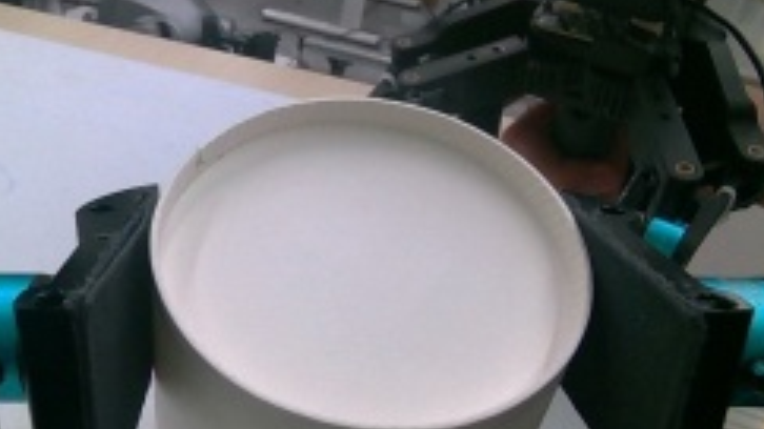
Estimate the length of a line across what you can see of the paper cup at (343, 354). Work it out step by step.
Actual size ~ 5.1 cm
Edges: (156, 354), (573, 354)
Size in pixels = 573 - 156 = 417 px
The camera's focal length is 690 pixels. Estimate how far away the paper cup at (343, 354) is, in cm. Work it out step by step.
Distance from the camera = focal length * actual size / size in pixels = 690 * 5.1 / 417 = 8.4 cm
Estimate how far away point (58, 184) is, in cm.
37.7
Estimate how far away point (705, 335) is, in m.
0.07
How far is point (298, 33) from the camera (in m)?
2.65
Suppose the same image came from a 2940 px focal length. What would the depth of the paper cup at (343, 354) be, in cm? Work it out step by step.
Distance from the camera = focal length * actual size / size in pixels = 2940 * 5.1 / 417 = 36.0 cm
